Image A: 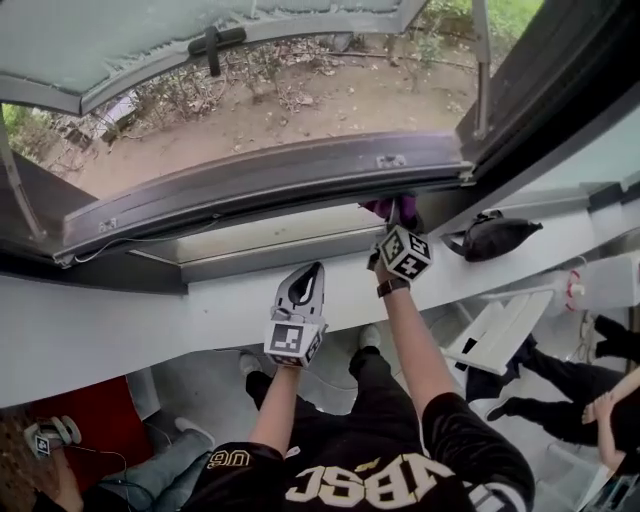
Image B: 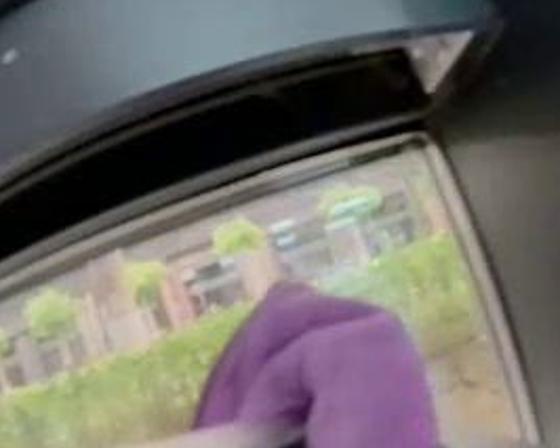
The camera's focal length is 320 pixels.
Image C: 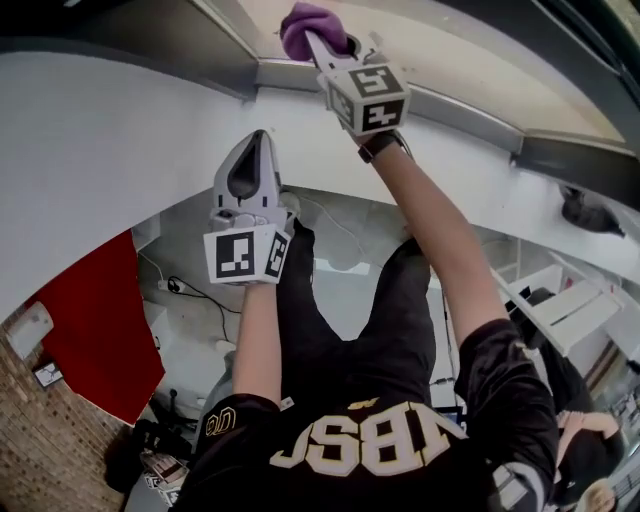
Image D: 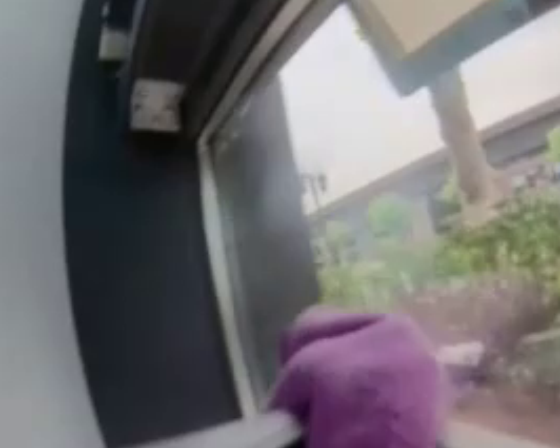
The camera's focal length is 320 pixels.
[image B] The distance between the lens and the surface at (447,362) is 146 millimetres.
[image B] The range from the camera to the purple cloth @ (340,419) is 69 millimetres.
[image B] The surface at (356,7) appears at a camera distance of 80 millimetres.
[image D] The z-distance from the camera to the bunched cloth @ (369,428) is 67 millimetres.
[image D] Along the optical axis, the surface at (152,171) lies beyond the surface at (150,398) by 39 millimetres.
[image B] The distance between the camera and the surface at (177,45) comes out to 77 millimetres.
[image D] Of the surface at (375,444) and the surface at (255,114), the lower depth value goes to the surface at (375,444).
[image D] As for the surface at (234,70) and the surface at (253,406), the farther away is the surface at (253,406).
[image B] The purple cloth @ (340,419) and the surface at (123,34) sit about 113 millimetres from each other.
